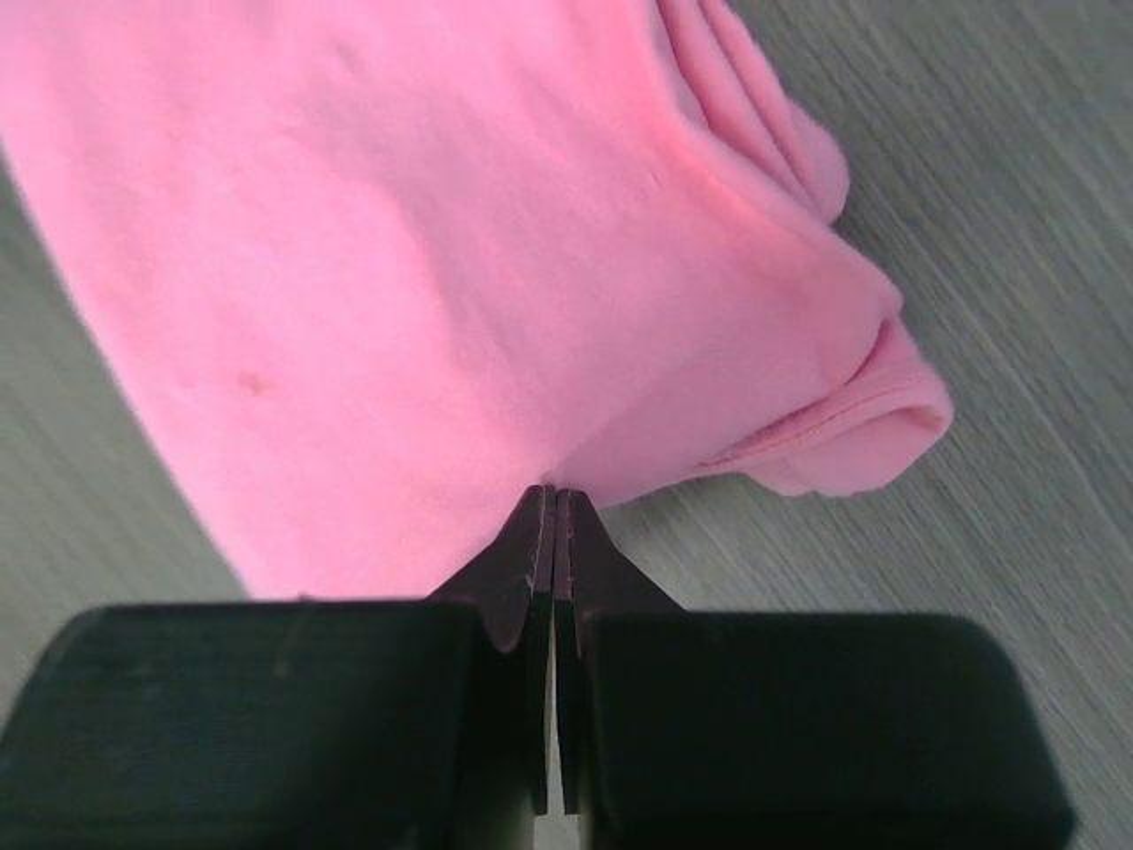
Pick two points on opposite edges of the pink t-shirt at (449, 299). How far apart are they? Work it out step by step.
Actual size ≈ 21.5 cm
Edges: (69, 299), (900, 299)
Size in pixels = 900 − 69 = 831 px
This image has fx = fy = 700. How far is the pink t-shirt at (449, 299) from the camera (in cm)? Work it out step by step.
Depth = focal length × actual size / size in pixels = 700 × 21.5 / 831 = 18.1 cm
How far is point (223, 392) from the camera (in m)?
0.185
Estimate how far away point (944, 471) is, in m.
0.203
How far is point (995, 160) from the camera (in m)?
0.185
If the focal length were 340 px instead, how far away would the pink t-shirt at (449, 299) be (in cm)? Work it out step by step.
Depth = focal length × actual size / size in pixels = 340 × 21.5 / 831 = 8.8 cm
